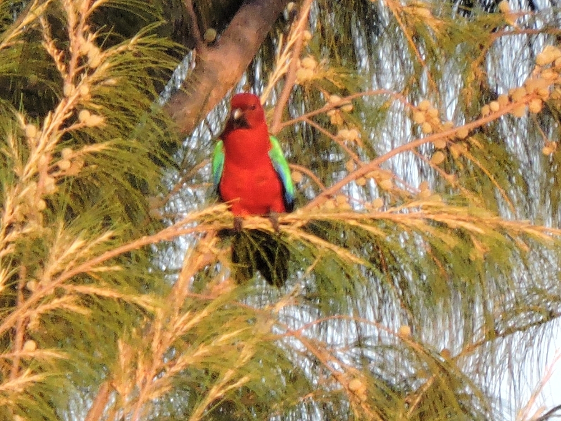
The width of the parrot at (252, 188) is 15 centimeters.
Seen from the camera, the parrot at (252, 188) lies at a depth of 213 centimeters.
